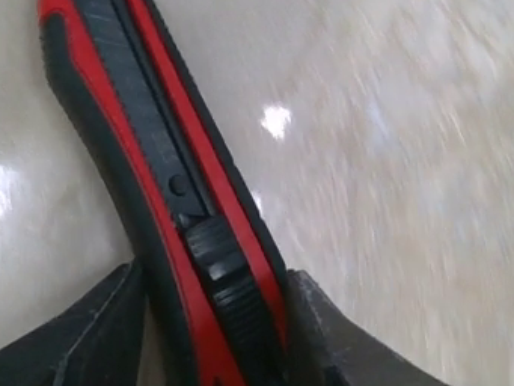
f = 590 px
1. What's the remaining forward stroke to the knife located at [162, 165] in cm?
The knife located at [162, 165]: 1.4 cm.
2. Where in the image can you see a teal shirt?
I can't spot any teal shirt.
